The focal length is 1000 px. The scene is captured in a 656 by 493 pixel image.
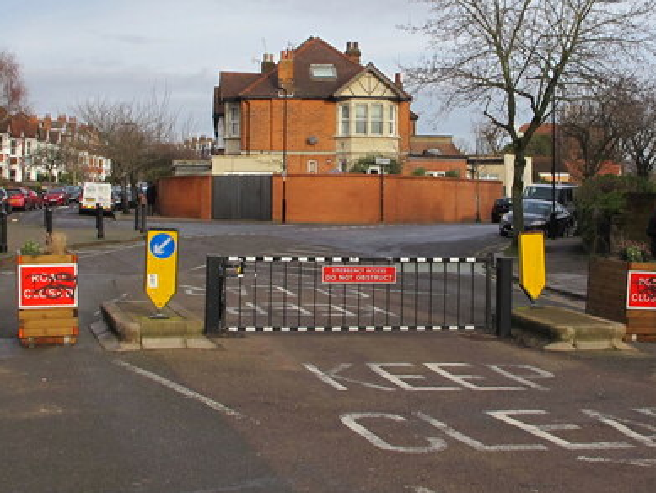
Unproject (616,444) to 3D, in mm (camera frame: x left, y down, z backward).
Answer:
(-2054, 1409, -7395)

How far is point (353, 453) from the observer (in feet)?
22.7

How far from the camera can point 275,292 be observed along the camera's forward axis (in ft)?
55.8

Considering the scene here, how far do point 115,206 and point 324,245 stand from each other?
32571mm

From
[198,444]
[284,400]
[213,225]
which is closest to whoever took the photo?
[198,444]

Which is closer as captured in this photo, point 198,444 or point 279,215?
point 198,444

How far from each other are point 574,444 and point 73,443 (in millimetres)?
3552

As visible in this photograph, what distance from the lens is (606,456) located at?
23.2 ft

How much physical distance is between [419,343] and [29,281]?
179 inches

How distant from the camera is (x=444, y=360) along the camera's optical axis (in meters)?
10.8

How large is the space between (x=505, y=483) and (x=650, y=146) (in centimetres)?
4264

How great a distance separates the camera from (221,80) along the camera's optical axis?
65.7 meters

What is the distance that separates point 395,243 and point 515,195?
6.19m

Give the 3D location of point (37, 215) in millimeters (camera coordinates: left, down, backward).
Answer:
(17084, -1818, -58110)

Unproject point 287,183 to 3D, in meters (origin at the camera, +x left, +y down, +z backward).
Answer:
(2.06, -3.22, -50.80)

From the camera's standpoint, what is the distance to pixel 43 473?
6283mm

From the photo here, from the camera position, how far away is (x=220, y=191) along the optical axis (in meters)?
52.0

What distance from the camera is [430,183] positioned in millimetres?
52749

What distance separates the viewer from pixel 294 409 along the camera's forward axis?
827 centimetres

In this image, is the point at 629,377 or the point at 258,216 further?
the point at 258,216

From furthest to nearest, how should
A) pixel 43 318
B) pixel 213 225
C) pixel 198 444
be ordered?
pixel 213 225, pixel 43 318, pixel 198 444

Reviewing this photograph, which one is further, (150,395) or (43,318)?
(43,318)

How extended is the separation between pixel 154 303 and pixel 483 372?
398 centimetres
